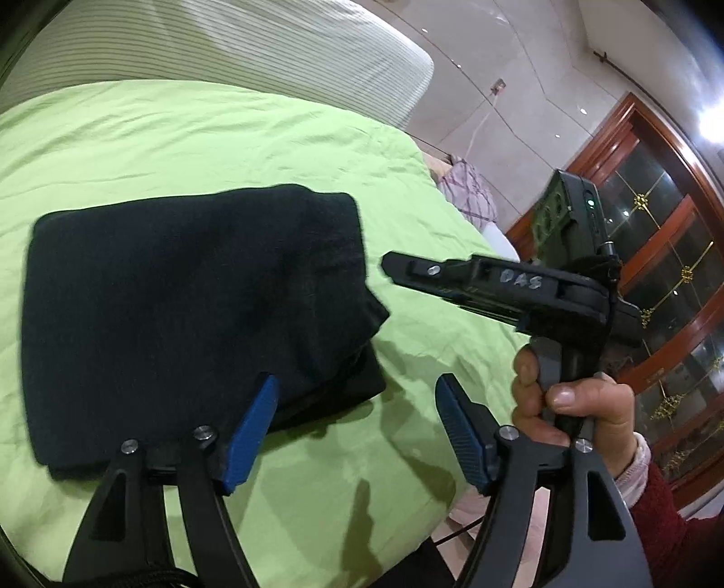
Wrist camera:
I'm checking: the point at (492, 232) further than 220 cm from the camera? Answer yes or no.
no
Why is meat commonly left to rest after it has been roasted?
Resting allows the meat to retain more of its juices when it is carved.
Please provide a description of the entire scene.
A folded black cloth item lies on a bed covered with a light green sheet, with black gripper jaws bearing blue pads in the foreground. On the right, a hand in a red sleeve holds a black handheld device. A tiled wall and a brown wooden door with decorated glass panes are visible in the background.
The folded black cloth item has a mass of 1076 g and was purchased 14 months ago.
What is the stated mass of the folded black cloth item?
1076 g
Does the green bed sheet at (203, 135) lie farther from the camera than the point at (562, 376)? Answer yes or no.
yes
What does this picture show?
The picture shows a folded black cloth item on a light green bed, with gripper jaws in the foreground and a person's hand holding a black device on the right.
